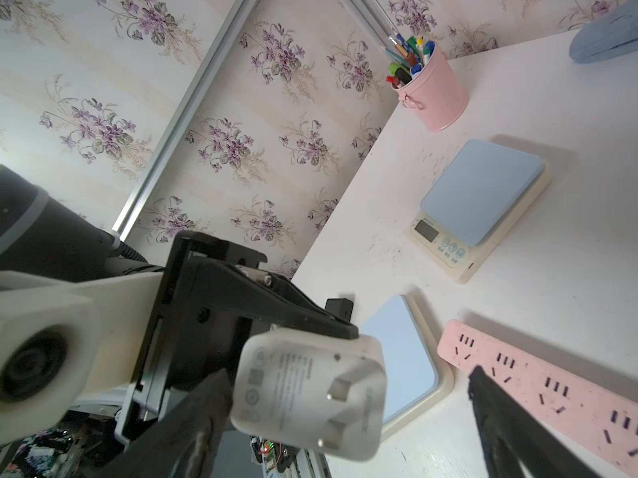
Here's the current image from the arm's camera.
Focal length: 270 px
Of the spot at (530, 283) and the white adapter near (311, 393), which lies nearer to the camera?

The white adapter near (311, 393) is closer to the camera.

What's the camera's distance to the spot at (365, 184)?

The spot at (365, 184) sits about 64.4 cm away.

The spot at (402, 423) is further than the spot at (617, 316) by how much?

The gap is 10.3 cm.

Depth check: is the spot at (264, 234) in front of the spot at (627, 361) from the camera's point of view?

No

What distance separates the spot at (180, 88) from the camera?

58.9 cm from the camera.

